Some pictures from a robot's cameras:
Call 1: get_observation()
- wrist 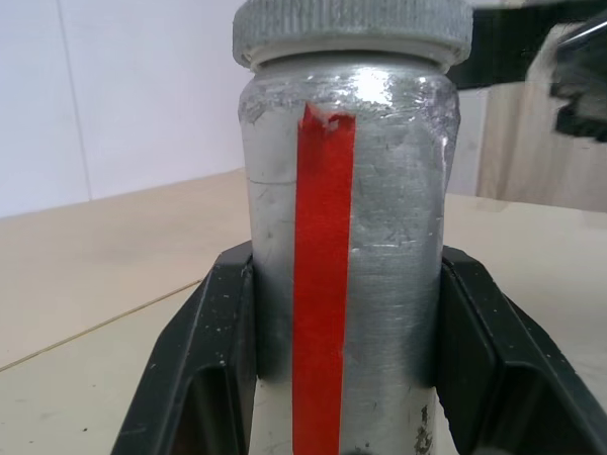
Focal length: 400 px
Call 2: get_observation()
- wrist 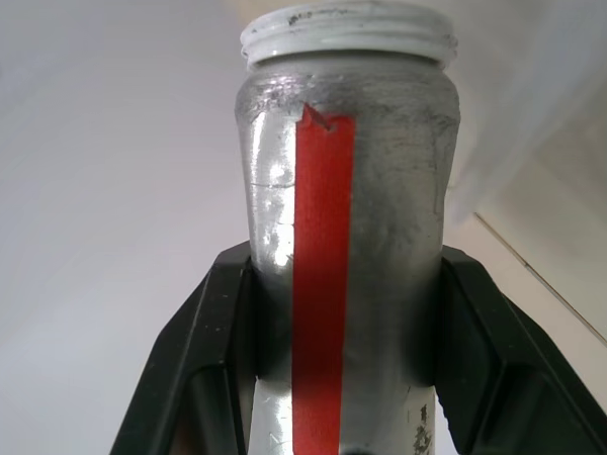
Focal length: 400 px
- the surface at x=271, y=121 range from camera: 6.6 cm
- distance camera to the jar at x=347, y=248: 6.6 cm
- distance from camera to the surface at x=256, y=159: 7.0 cm
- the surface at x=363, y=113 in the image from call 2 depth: 6.2 cm
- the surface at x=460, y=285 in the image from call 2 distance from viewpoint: 7.2 cm
